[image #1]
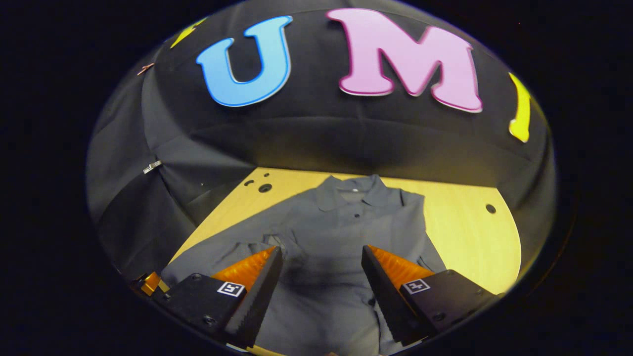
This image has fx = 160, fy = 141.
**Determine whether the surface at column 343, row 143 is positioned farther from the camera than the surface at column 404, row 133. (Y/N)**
Y

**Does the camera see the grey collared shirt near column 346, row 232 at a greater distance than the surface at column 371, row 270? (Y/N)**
Y

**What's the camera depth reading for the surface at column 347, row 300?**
20.9 cm

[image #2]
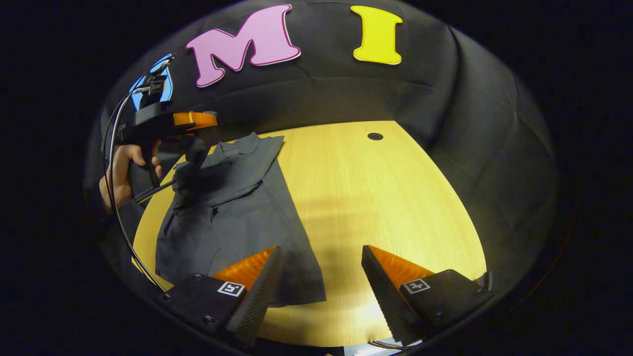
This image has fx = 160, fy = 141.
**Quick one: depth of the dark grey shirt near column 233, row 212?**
33.3 cm

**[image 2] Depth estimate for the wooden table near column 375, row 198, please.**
32.3 cm

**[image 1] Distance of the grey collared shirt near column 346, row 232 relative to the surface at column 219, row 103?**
55.1 cm

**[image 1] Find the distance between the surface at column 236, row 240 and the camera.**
33.4 cm

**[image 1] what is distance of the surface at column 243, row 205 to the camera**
50.1 cm

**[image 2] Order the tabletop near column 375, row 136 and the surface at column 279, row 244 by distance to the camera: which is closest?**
the surface at column 279, row 244

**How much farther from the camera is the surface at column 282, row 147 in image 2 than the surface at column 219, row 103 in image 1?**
17.6 cm

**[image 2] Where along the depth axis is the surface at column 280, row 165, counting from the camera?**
45.5 cm

